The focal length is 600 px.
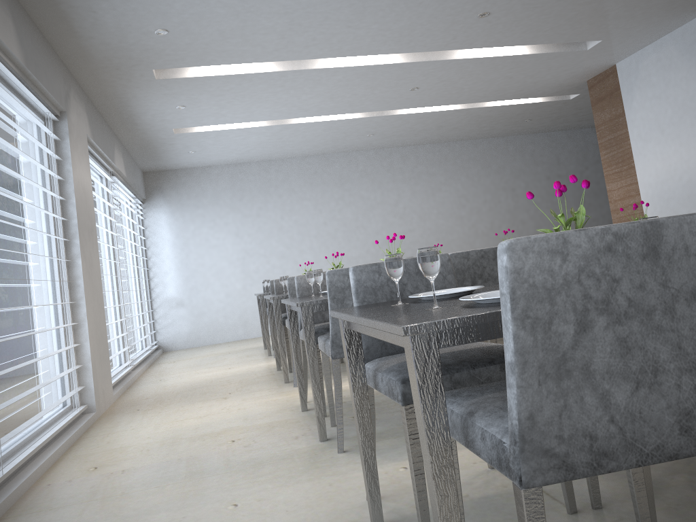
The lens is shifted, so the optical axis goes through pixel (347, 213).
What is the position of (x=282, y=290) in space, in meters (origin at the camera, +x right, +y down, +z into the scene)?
(-0.58, 0.68, 5.32)

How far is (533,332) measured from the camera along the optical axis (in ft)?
3.03

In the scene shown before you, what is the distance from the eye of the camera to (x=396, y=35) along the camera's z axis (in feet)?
15.3

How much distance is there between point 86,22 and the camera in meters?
3.74

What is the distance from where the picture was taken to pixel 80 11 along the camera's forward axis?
359cm

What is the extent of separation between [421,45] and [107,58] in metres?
2.45

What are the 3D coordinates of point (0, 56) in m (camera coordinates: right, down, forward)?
(-1.80, -0.81, 3.12)

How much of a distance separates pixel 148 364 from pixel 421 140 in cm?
486

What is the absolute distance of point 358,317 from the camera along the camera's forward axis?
56.7 inches

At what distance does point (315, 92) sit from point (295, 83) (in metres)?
0.39

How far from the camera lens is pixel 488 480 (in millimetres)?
1978

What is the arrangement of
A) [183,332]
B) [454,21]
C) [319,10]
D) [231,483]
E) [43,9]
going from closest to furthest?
[231,483] < [43,9] < [319,10] < [454,21] < [183,332]

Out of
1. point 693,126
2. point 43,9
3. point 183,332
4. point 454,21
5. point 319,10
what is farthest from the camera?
point 183,332

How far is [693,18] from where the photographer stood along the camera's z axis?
527 cm

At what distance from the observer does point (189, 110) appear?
19.2 feet

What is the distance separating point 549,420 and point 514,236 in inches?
346

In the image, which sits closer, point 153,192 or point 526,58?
point 526,58

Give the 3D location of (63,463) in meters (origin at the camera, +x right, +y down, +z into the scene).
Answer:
(-1.41, 1.24, 2.99)

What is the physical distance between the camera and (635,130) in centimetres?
617

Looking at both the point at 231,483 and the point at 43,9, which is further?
the point at 43,9

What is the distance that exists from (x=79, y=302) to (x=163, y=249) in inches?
170

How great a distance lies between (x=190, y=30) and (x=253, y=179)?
4697mm

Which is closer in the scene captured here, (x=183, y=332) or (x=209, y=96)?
(x=209, y=96)
